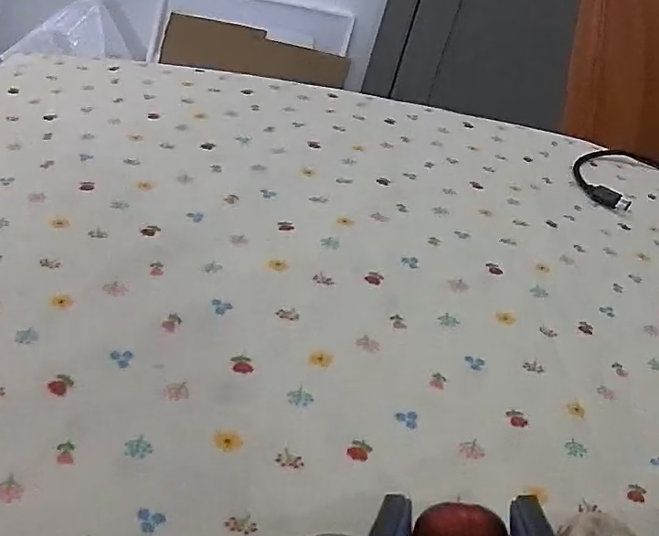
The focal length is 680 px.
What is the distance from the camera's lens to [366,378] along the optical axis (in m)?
0.211

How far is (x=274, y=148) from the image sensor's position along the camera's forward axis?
0.341 m

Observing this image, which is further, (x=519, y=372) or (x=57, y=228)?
(x=57, y=228)

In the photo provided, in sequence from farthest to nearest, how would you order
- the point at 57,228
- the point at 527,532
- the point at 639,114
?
1. the point at 639,114
2. the point at 57,228
3. the point at 527,532

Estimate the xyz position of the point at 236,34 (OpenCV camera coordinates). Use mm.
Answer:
(-227, -532, 1488)

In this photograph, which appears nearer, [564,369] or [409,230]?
[564,369]

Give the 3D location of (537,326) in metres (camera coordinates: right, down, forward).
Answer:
(0.080, 0.022, 0.253)

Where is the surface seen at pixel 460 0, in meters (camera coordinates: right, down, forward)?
(0.280, -0.632, 1.491)

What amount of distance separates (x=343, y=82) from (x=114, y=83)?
1.222m

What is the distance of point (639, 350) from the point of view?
25.4 cm

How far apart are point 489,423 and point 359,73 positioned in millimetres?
1489

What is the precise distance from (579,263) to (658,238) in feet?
0.293

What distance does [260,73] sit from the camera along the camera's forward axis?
1.528 meters

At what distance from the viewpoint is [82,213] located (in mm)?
258

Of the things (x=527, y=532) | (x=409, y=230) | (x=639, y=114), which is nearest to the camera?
(x=527, y=532)

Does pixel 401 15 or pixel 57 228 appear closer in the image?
pixel 57 228

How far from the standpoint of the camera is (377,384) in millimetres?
209

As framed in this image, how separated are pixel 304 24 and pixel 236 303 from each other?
55.87 inches

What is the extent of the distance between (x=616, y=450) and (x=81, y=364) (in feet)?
0.561

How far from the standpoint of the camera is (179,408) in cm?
18.6

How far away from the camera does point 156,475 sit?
0.165 meters

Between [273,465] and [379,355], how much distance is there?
0.061 meters

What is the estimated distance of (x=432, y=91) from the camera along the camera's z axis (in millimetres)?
1613
